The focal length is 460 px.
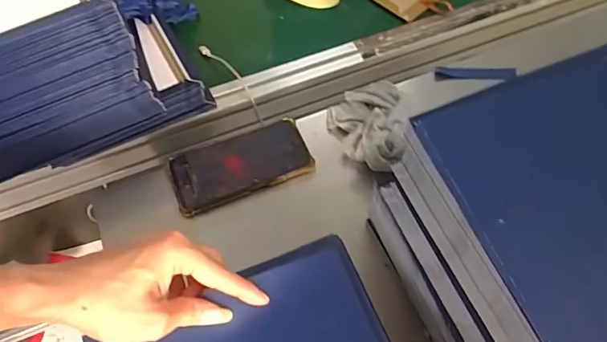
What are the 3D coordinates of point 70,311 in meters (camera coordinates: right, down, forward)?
(-0.149, 0.089, 0.294)

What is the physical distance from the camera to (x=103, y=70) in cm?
46.7

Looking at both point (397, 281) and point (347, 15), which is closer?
point (397, 281)

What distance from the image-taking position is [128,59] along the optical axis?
1.547 feet

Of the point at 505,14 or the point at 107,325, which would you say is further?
the point at 505,14

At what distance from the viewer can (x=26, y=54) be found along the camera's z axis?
0.423 meters

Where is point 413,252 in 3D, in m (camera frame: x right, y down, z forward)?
(0.104, 0.077, 0.436)

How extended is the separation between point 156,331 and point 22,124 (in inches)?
11.38

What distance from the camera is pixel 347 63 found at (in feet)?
2.207

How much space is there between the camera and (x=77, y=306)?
294 millimetres

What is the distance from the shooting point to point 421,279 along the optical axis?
437mm

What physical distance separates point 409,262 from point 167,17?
1.697 feet

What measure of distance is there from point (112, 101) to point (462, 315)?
40.9 cm

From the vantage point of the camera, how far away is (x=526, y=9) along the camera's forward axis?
2.398 feet

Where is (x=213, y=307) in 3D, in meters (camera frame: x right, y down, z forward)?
(-0.070, 0.106, 0.361)

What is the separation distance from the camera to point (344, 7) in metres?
0.742

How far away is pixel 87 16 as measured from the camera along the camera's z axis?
1.372ft

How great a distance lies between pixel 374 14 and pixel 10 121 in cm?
52.8

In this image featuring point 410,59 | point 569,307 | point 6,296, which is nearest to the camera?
point 6,296

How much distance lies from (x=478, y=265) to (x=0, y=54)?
17.73 inches

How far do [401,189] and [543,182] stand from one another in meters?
0.119

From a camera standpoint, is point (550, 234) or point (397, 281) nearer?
point (550, 234)

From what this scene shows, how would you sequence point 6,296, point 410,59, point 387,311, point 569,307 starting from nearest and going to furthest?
point 6,296 < point 569,307 < point 387,311 < point 410,59
